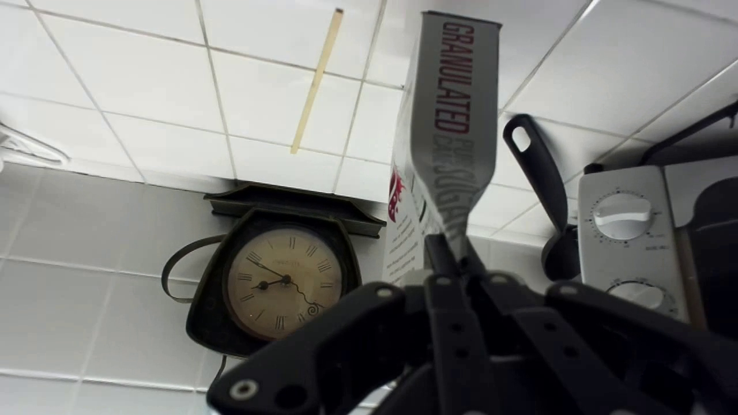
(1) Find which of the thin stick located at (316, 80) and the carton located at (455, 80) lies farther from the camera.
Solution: My answer is the thin stick.
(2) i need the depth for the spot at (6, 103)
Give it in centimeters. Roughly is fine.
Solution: Roughly 39 centimeters from the viewpoint.
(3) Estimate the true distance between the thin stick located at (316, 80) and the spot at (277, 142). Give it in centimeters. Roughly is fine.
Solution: My estimate is 10 centimeters.
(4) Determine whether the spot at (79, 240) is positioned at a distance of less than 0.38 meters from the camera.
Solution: No
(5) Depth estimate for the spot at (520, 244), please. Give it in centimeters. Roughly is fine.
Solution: 57 centimeters or so.
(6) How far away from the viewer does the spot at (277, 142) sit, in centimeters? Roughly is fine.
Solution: Looks like 40 centimeters.
